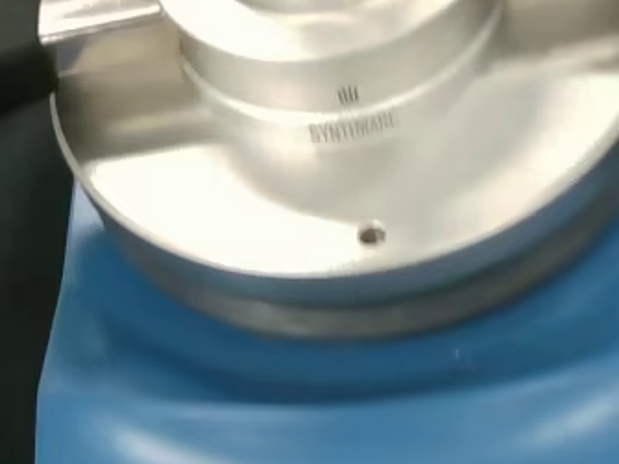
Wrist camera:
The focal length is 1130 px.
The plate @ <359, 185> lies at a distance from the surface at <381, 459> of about 0.066 m.
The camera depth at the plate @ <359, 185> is 0.267 m.
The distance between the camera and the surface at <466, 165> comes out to 0.266 m.
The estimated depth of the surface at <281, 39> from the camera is 0.244 m.
